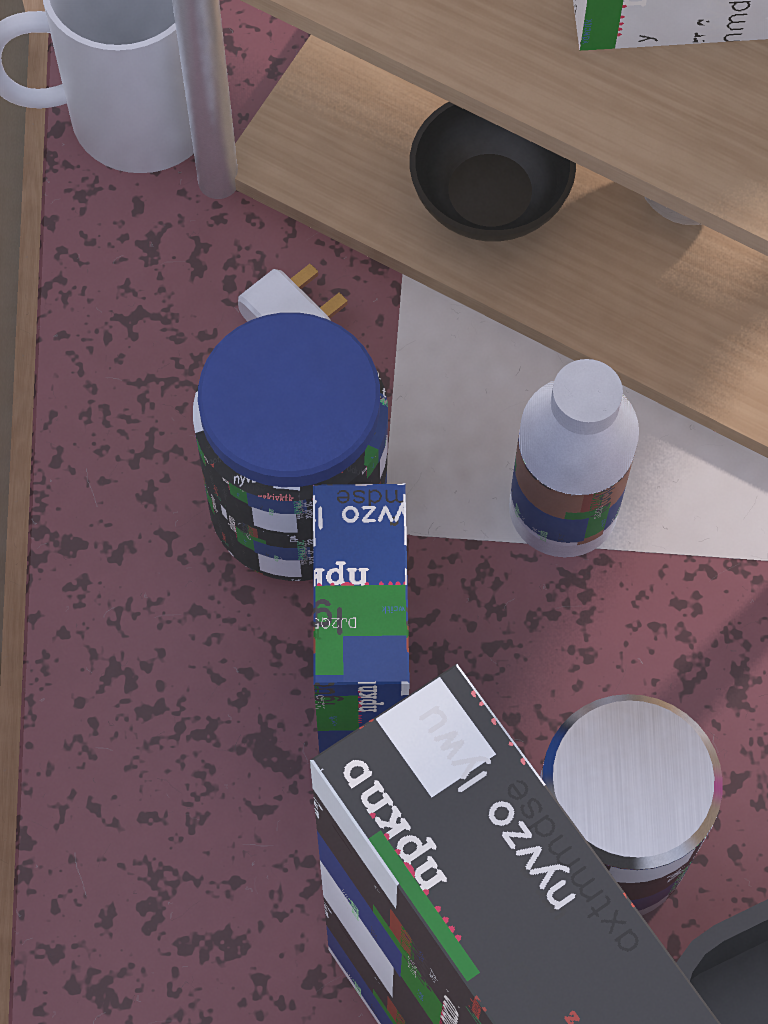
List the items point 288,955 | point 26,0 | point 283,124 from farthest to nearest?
point 26,0 → point 283,124 → point 288,955

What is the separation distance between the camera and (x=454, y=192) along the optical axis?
110.5cm

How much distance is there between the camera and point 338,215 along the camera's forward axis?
110.4 cm

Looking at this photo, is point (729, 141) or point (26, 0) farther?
point (26, 0)

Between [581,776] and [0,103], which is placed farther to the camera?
[0,103]

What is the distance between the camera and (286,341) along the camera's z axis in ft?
3.118

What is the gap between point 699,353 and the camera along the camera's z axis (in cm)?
107.5

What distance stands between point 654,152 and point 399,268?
213 mm

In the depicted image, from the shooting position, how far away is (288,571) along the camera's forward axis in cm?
102.3

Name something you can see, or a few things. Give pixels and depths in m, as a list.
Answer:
- bowl (486, 176): 1.108 m
- jar (285, 434): 0.933 m

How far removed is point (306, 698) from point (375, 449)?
0.136 metres

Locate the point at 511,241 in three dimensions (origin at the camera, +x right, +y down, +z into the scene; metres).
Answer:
(0.064, -0.136, 1.099)

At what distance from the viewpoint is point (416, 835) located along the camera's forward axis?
67.9cm

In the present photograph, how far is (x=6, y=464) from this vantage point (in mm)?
1825

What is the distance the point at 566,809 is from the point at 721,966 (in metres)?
0.138

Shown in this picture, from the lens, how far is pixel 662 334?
107.9 centimetres

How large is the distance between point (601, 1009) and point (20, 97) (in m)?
0.622

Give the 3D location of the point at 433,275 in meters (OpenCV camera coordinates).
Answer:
(0.025, -0.118, 1.091)
